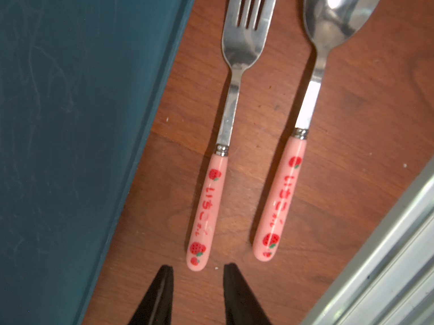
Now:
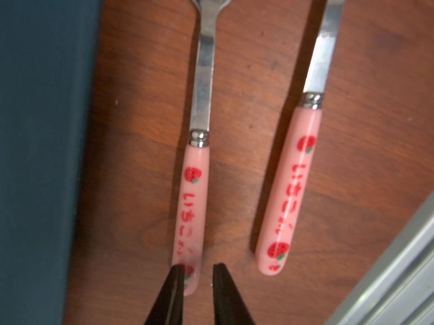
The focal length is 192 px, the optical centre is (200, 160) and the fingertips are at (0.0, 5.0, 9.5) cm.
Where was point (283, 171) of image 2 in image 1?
[278, 180]
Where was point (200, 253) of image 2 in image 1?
[212, 236]
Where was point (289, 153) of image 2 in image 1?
[283, 167]
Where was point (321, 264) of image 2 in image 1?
[304, 260]
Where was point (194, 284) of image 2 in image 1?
[204, 261]
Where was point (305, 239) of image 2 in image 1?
[293, 237]
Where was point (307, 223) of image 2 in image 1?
[294, 224]
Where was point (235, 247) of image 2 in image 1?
[237, 237]
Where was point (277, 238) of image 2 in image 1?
[271, 230]
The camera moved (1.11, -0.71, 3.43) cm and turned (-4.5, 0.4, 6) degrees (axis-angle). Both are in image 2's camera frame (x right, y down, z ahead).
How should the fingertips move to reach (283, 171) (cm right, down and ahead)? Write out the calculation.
Same point in image 1: (278, 180)
Lens distortion: small, but non-square pixels can throw off triangulation
Depth by eye: about 8.2 cm
Right of the camera = (x - centre x) * depth / focal length = (283 - 200) * 8.2 / 192 = 3.5 cm
Down from the camera = (y - centre y) * depth / focal length = (171 - 160) * 8.2 / 192 = 0.5 cm
Offset = (right, down, depth) - fingertips = (3.5, 0.5, 8.2) - (0.0, 5.0, 9.5) = (3.5, -4.5, -1.3) cm
Would the fingertips close on that exact spot? no
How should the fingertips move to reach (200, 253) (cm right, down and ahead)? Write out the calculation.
Same point in image 1: (212, 236)
Lens distortion: small
Without the rotation = (212, 236) rotated by (4.5, -0.4, -6) degrees = (217, 218)
Shift in y = 218 - 253 = -35 px
Pixels from centre = 218 - 160 = 58 px
Depth = (focal length * move down - pixels from centre * move ahead) / shift = (192 * (-0.71) - 58 * 3.43) / (-35) = (-136.32 - 198.94) / (-35) = -335.26 / (-35) = 9.6 cm
Right of the camera: about 0.0 cm
Down from the camera: about 4.4 cm
Offset = (right, down, depth) - fingertips = (0.0, 4.4, 9.6) - (0.0, 5.0, 9.5) = (0.0, -0.6, 0.1) cm
Would the fingertips close on that exact spot? yes
